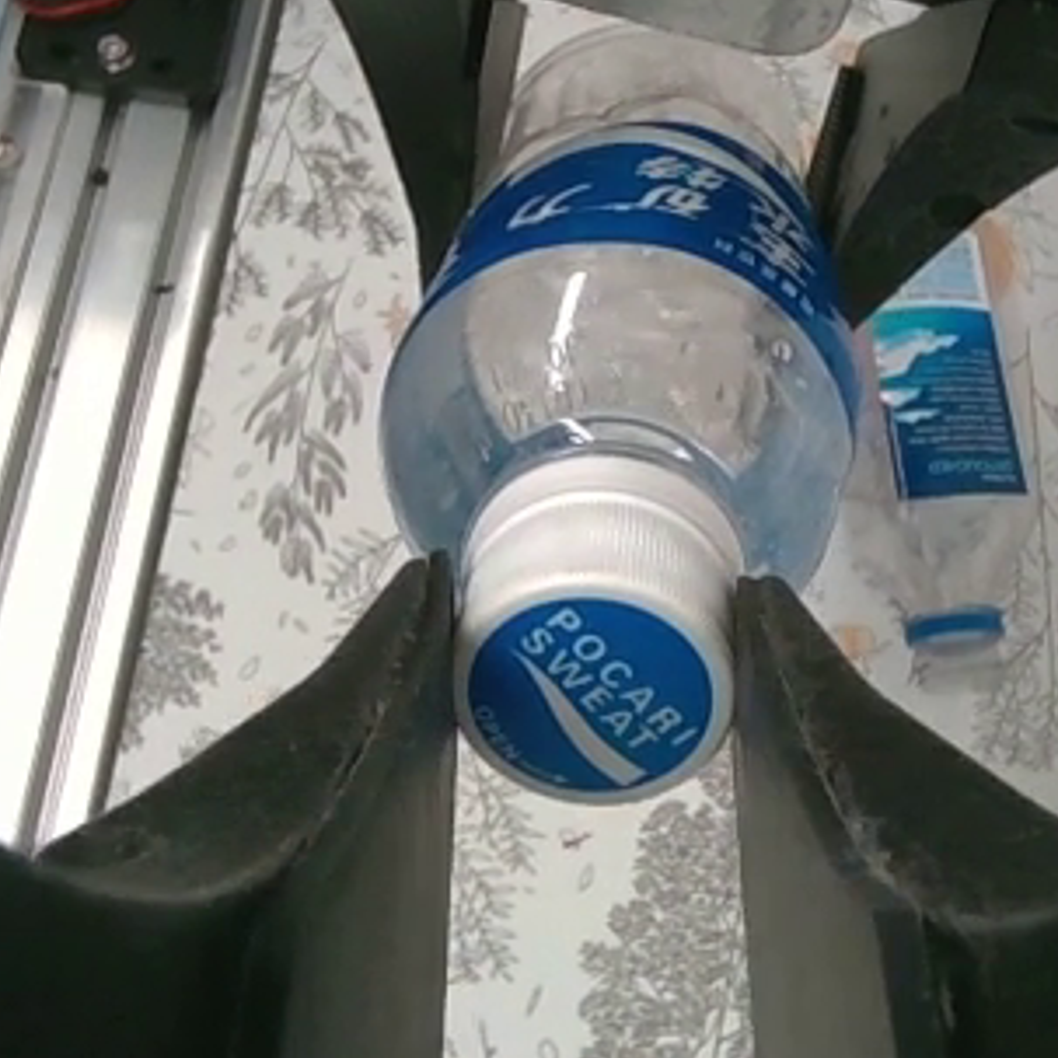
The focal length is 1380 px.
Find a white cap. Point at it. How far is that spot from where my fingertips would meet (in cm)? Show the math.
Where the fingertips would meet: at (605, 604), depth ≈ 14.9 cm
White cap: at (602, 563), depth ≈ 13.2 cm
Ahead = object depth - fingertip depth = 13.2 - 14.9 = -1.7 cm
Right of the fingertips ≈ 0.0 cm
Down from the fingertips ≈ -0.6 cm
Straight-line distance = √(ahead² + right² + down²) = √((-1.7)² + 0.0² + (-0.6)²) = 1.8 cm
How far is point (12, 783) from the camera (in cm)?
39.9
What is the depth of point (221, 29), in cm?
48.7
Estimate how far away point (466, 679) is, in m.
0.110
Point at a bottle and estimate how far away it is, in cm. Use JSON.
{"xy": [626, 382], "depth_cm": 15.7}
